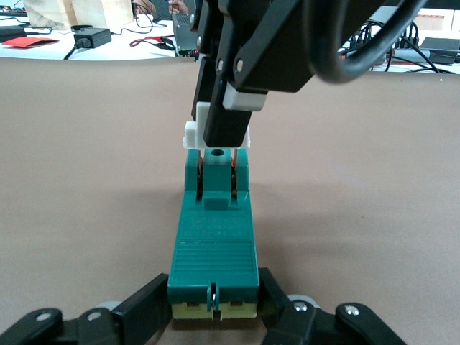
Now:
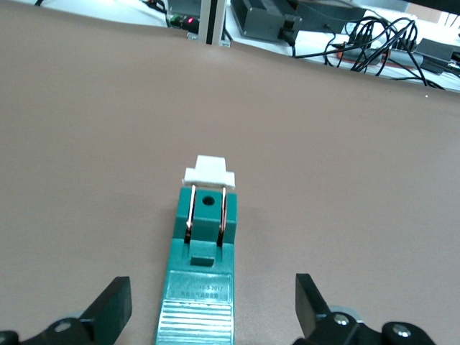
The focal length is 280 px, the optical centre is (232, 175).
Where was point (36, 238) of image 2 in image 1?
[56, 214]
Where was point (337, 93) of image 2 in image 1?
[345, 86]
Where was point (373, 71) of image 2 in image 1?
[380, 70]
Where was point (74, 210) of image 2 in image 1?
[92, 190]
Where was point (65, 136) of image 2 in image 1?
[85, 138]
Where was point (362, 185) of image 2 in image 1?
[384, 152]
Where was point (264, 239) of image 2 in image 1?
[285, 201]
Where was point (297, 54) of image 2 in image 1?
hidden
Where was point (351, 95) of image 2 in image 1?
[359, 87]
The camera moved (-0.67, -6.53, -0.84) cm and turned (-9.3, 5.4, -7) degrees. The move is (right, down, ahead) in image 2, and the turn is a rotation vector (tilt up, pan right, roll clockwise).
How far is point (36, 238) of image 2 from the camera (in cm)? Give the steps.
Match in image 1: (56, 214)
Lens distortion: small
Corrected for the turn = (56, 214) rotated by (9.3, -5.4, 7) degrees = (17, 145)
Shift in y = 145 − 238 = -93 px
Pixels from centre = 145 − 175 = -30 px
Depth = (focal length × move down − pixels from centre × move ahead) ÷ shift = (280 × (-6.53) − (-30) × (-0.84)) ÷ (-93) = (-1828.4 − 25.2) ÷ (-93) = -1853.6 ÷ (-93) = 19.9 cm
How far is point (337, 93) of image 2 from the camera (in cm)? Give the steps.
Match in image 1: (345, 86)
Lens distortion: small
Corrected for the turn = (345, 86) rotated by (9.3, -5.4, 7) degrees = (334, 51)
Shift in y = 51 − 93 = -42 px
Pixels from centre = 51 − 175 = -124 px
Depth = (focal length × move down − pixels from centre × move ahead) ÷ shift = (280 × (-6.53) − (-124) × (-0.84)) ÷ (-42) = (-1828.4 − 104.16) ÷ (-42) = -1932.56 ÷ (-42) = 46.0 cm
